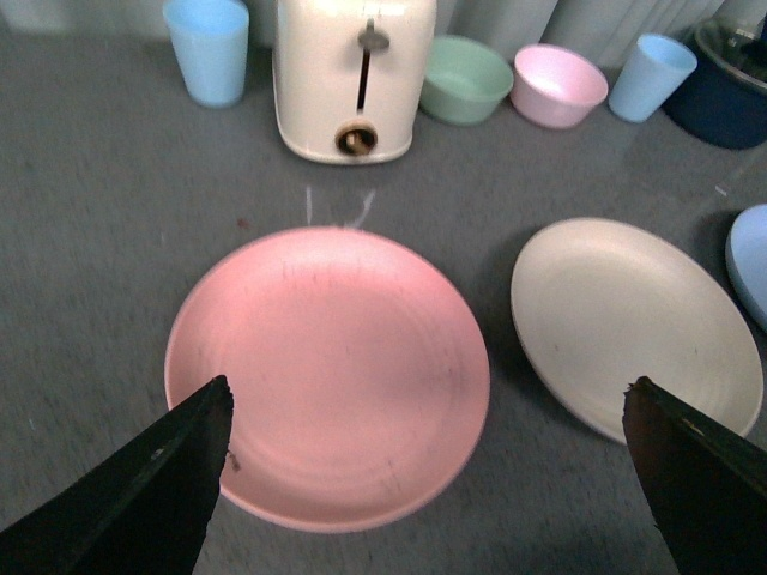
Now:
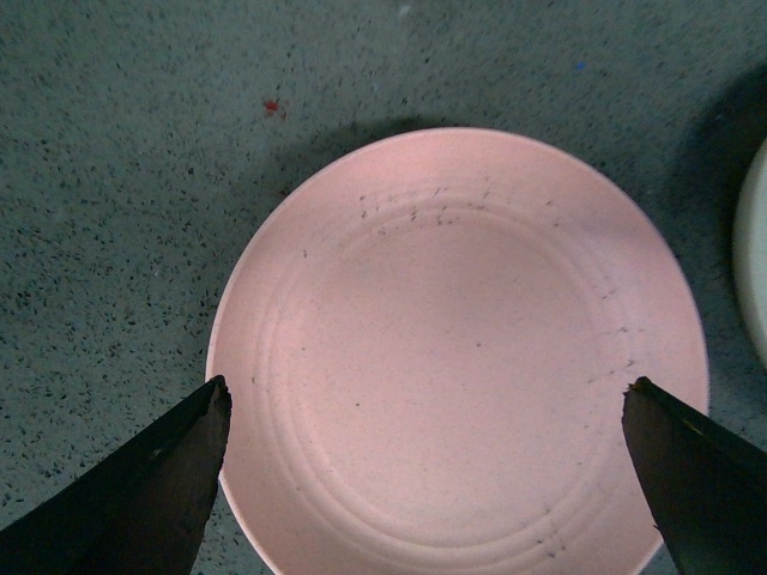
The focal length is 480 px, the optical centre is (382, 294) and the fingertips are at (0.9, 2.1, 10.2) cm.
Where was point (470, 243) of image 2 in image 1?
[349, 296]
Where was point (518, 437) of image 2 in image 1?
[371, 413]
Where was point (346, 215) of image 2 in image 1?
[272, 273]
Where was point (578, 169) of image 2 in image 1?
[413, 259]
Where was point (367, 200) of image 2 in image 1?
[286, 265]
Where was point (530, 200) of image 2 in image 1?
[385, 275]
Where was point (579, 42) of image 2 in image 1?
[420, 207]
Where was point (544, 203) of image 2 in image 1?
[394, 276]
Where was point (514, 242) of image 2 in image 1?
[376, 298]
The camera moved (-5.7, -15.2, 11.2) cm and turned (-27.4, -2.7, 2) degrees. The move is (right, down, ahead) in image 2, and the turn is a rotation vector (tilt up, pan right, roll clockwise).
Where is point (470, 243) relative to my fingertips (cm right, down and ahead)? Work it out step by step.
Match in image 1: (349, 296)
Lens distortion: small
Without the rotation = (349, 296) rotated by (27.4, 2.7, -2) degrees = (365, 49)
Parallax in y = 49 − 243 = -194 px
Pixels from centre = 49 − 294 = -245 px
Depth = (focal length × move down − pixels from centre × move ahead) ÷ parallax = (480 × (-15.2) − (-245) × 11.2) ÷ (-194) = (-7296 − (-2744)) ÷ (-194) = -4552 ÷ (-194) = 23.5 cm
Right of the camera = (x − centre x) × depth ÷ focal length = (470 − 382) × 23.5 ÷ 480 = 4.3 cm
Down from the camera = (y − centre y) × depth ÷ focal length = (243 − 294) × 23.5 ÷ 480 = -2.5 cm
Offset = (right, down, depth) − fingertips = (4.3, -2.5, 23.5) − (0.9, 2.1, 10.2) = (3.4, -4.6, 13.3) cm
If I closed now, would that point be between the fingertips? no
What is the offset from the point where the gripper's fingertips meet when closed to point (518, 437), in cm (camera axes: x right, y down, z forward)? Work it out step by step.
Match in image 1: (371, 413)
Lens distortion: small
Without the rotation = (371, 413) rotated by (27.4, 2.7, -2) degrees = (394, 179)
Parallax in y = 179 − 437 = -258 px
Pixels from centre = 179 − 294 = -115 px
Depth = (focal length × move down − pixels from centre × move ahead) ÷ parallax = (480 × (-15.2) − (-115) × 11.2) ÷ (-258) = (-7296 − (-1288)) ÷ (-258) = -6008 ÷ (-258) = 23.3 cm
Right of the camera = (x − centre x) × depth ÷ focal length = (518 − 382) × 23.3 ÷ 480 = 6.6 cm
Down from the camera = (y − centre y) × depth ÷ focal length = (437 − 294) × 23.3 ÷ 480 = 6.9 cm
Offset = (right, down, depth) − fingertips = (6.6, 6.9, 23.3) − (0.9, 2.1, 10.2) = (5.7, 4.8, 13.1) cm
If I closed now, would that point be between the fingertips? no
